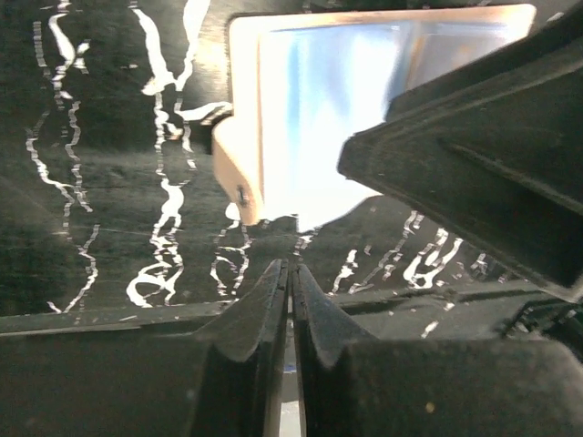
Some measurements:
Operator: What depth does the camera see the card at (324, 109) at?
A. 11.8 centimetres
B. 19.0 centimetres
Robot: B. 19.0 centimetres
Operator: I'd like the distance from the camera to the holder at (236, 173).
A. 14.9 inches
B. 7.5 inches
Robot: B. 7.5 inches
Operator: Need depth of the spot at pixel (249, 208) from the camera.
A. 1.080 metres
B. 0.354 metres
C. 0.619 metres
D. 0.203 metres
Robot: D. 0.203 metres
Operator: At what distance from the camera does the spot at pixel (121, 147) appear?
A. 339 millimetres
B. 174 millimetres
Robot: B. 174 millimetres
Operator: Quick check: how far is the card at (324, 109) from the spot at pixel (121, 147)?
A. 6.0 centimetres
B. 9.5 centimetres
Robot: B. 9.5 centimetres
